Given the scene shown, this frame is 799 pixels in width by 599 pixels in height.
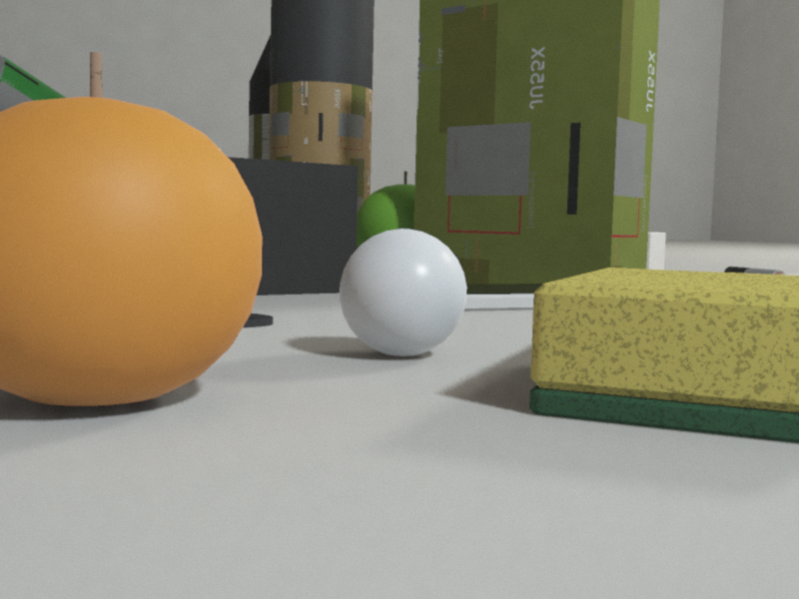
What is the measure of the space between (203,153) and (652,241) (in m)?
0.579

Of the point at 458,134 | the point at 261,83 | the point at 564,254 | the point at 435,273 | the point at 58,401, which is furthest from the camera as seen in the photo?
the point at 261,83

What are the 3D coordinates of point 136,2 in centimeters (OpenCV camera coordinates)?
(-98.7, -111.4, 321.4)

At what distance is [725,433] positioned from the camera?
0.175m

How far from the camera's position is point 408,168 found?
364.7 cm

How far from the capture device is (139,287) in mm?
161

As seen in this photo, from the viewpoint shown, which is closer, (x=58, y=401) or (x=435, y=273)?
(x=58, y=401)

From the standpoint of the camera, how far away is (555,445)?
0.537 feet

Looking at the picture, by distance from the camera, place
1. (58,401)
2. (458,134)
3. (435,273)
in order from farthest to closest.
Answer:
(458,134) > (435,273) > (58,401)

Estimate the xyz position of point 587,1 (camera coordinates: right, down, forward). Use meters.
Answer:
(0.117, -0.184, 0.530)

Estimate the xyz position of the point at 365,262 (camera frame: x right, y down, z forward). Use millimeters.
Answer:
(-10, -11, 255)

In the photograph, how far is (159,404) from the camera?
19.1 centimetres

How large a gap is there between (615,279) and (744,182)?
4.132m

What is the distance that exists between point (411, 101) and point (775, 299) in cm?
355.5

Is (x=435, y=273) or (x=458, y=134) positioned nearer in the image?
(x=435, y=273)

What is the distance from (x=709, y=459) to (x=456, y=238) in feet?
1.475

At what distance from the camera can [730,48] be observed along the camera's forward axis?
4083mm

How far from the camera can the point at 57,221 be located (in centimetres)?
15.5

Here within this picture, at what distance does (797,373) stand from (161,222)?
127mm

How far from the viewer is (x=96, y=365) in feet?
0.540

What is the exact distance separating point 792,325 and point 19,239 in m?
0.147

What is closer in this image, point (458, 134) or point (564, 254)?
point (564, 254)

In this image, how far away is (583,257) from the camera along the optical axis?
0.541 m
